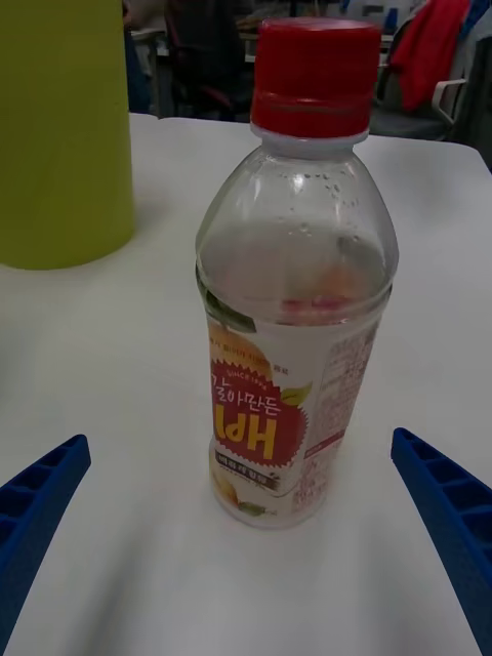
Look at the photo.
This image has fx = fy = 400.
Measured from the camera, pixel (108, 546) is 20 cm away.
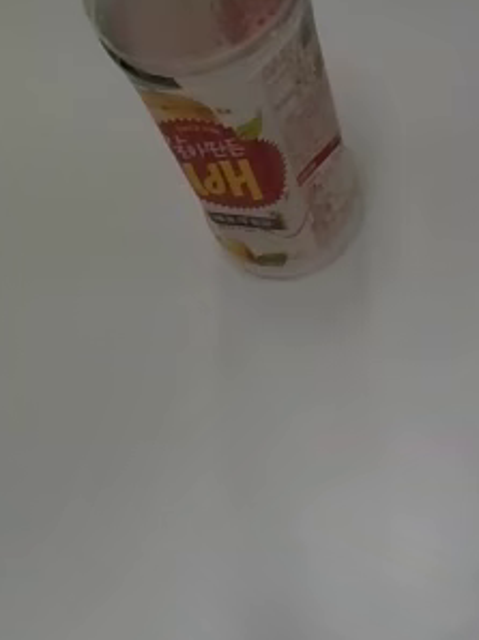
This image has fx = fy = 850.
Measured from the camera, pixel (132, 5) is 24 cm away.
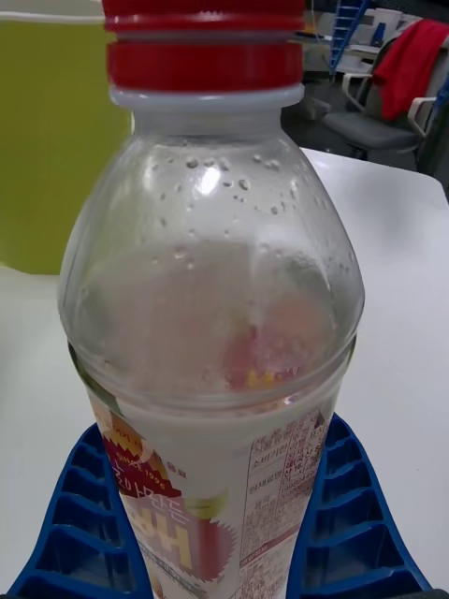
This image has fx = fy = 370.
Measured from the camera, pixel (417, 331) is 38 cm away.
